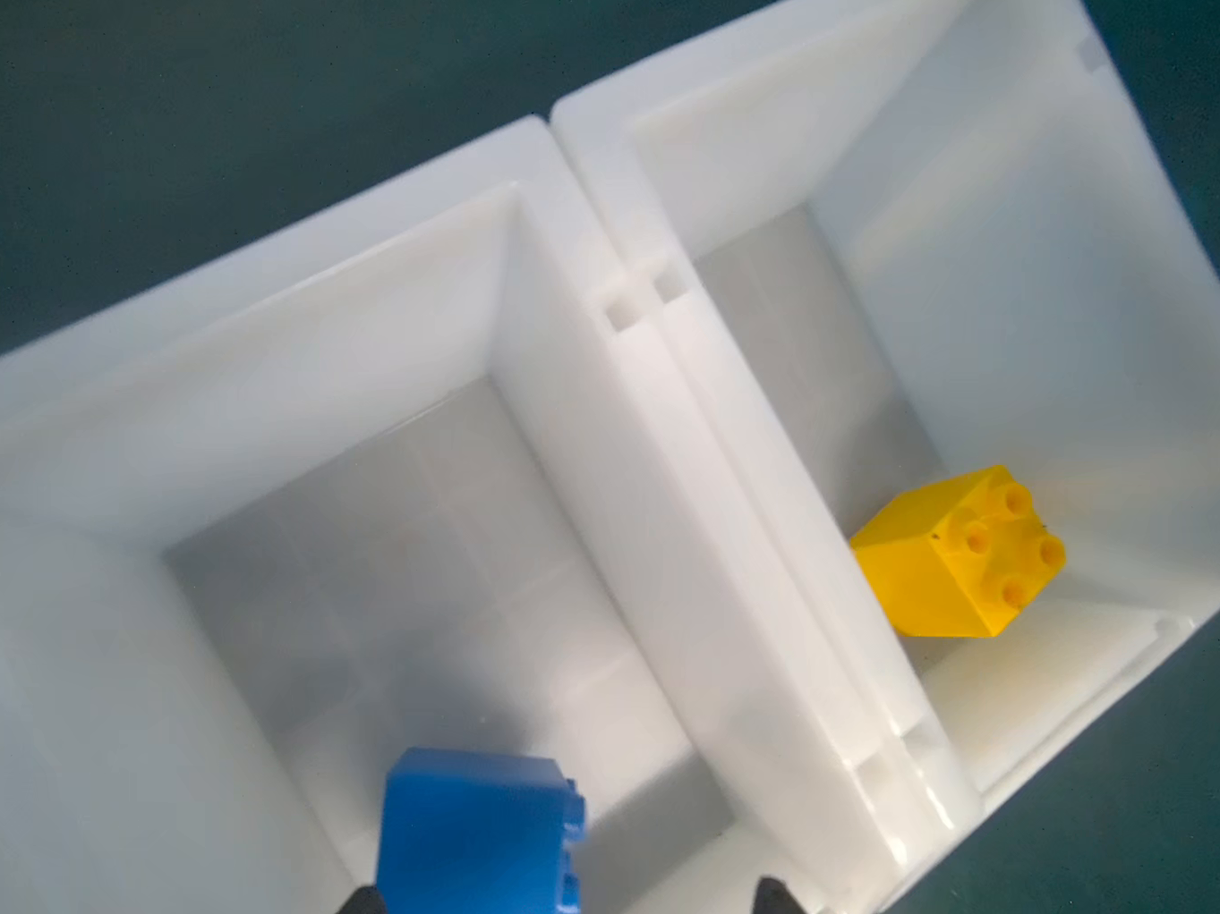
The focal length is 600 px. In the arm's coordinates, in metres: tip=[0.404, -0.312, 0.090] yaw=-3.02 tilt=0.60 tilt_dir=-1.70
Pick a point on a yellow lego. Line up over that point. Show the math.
Yellow lego: pixel (956, 554)
Where the gripper would land: (531, 813)
Error right in the picture ≈ 0.110 m
Error up in the picture ≈ 0.055 m
Picture right, in the arm's axes = (cos(yaw), sin(yaw)) = (cos(-3.02), sin(-3.02)) = (-0.993, -0.121)
Picture up, in the arm's axes = (-sin(yaw), cos(yaw)) = (0.121, -0.993)
Move = error right · picture right + error up · picture up = 0.110 · (-0.993, -0.121) + 0.055 · (0.121, -0.993) = (-0.103, -0.068) m
Target = tip + move = (0.404, -0.312) + (-0.103, -0.068) = (0.301, -0.380) m
Length of the move = √((-0.103)² + (-0.068)²) = 0.123 m
Lined up before moving (within 0.02 m)? 0.123 ≥ 0.02, so no
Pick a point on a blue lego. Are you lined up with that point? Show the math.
Blue lego: pixel (484, 815)
Where the gripper would land: (531, 813)
Error right in the picture ≈ -0.010 m
Error up in the picture ≈ 0.000 m
Picture right, in the arm's axes = (cos(yaw), sin(yaw)) = (cos(-3.02), sin(-3.02)) = (-0.993, -0.121)
Picture up, in the arm's axes = (-sin(yaw), cos(yaw)) = (0.121, -0.993)
Move = error right · picture right + error up · picture up = -0.010 · (-0.993, -0.121) + 0.000 · (0.121, -0.993) = (0.010, 0.001) m
Target = tip + move = (0.404, -0.312) + (0.010, 0.001) = (0.414, -0.311) m
Length of the move = √(0.010² + 0.001²) = 0.010 m
Lined up (within 0.02 m)? 0.010 < 0.02, so yes
